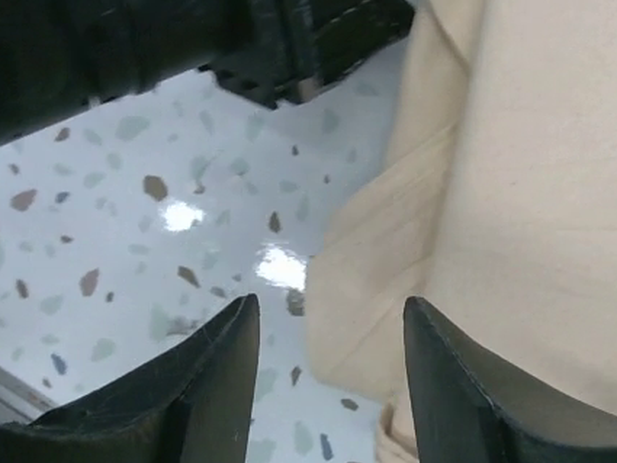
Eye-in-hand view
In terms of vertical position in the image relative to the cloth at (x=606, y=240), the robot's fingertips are further down.
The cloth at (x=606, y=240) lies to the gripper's right.
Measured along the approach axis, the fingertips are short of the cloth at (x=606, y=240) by 6.0 centimetres.
